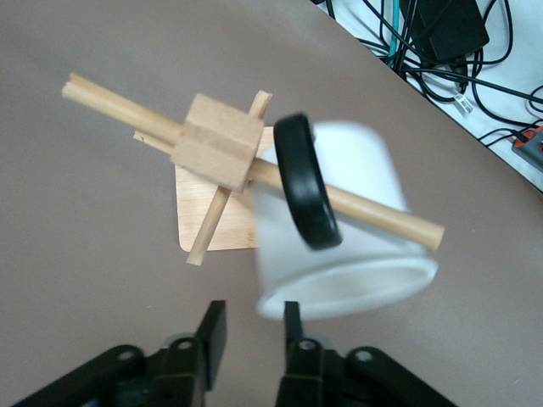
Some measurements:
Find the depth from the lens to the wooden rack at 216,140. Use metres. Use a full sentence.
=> In this image, the depth of the wooden rack at 216,140 is roughly 0.112 m.
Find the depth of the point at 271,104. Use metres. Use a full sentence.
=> In this image, the depth of the point at 271,104 is roughly 0.448 m.
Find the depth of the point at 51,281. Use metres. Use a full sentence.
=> In this image, the depth of the point at 51,281 is roughly 0.425 m.
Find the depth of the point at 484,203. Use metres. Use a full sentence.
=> In this image, the depth of the point at 484,203 is roughly 0.480 m.
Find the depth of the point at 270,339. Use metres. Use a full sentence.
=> In this image, the depth of the point at 270,339 is roughly 0.454 m.
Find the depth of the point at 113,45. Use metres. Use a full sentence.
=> In this image, the depth of the point at 113,45 is roughly 0.428 m.
